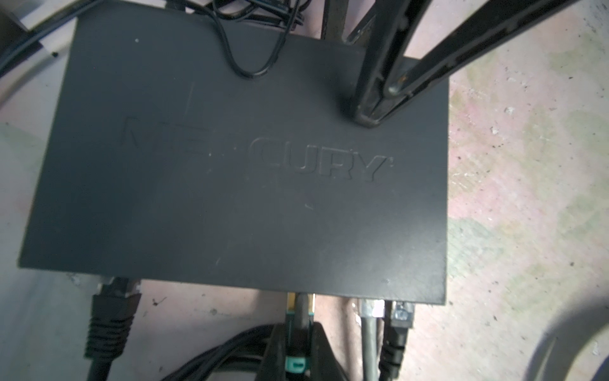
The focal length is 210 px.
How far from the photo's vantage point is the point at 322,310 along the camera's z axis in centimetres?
10.5

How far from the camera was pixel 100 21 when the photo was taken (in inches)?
3.53

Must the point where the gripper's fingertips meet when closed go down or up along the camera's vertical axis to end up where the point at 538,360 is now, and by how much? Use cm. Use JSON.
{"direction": "down", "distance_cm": 3.0}

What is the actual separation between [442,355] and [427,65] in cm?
13.0

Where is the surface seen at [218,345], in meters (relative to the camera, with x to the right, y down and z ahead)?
(-0.036, 0.060, 0.098)

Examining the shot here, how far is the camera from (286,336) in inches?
3.43

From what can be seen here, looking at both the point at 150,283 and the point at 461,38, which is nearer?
the point at 461,38

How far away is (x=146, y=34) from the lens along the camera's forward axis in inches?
3.59

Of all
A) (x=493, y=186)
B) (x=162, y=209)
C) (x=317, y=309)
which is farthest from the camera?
(x=493, y=186)

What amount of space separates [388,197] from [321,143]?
3.7cm

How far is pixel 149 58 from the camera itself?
91 millimetres

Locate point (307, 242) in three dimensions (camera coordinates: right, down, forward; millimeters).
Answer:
(4, 15, 89)

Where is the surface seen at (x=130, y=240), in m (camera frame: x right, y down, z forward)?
(-0.065, 0.013, 0.083)

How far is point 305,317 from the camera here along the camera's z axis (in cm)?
9.0

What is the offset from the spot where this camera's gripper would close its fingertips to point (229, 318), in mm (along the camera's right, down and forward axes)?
(-31, -1, 7)

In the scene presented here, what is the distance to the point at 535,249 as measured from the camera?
0.13 meters

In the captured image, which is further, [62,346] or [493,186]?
[493,186]

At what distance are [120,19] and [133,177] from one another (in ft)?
0.21

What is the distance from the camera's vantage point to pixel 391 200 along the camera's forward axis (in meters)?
0.09

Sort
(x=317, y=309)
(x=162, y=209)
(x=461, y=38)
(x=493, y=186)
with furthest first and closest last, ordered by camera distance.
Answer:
(x=493, y=186)
(x=317, y=309)
(x=162, y=209)
(x=461, y=38)

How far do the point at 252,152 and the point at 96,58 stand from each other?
0.243ft

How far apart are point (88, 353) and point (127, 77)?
0.10 metres

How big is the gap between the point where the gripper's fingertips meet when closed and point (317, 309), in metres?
0.02

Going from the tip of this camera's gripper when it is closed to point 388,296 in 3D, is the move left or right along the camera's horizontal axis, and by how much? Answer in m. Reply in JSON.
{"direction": "right", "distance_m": 0.039}

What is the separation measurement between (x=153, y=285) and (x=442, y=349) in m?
0.15

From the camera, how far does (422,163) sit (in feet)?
0.31
